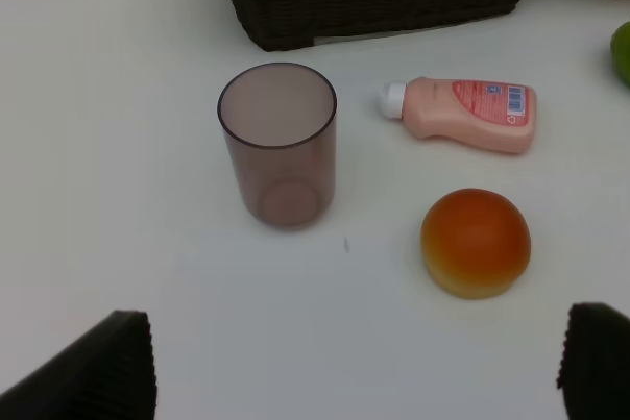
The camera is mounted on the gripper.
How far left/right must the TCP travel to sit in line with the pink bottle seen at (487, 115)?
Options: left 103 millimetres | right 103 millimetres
right 103 millimetres
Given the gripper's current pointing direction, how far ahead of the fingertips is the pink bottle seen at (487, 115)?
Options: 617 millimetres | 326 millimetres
326 millimetres
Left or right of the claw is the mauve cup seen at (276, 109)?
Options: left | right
left
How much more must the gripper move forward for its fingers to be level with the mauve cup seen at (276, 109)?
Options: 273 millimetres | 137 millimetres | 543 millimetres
273 millimetres
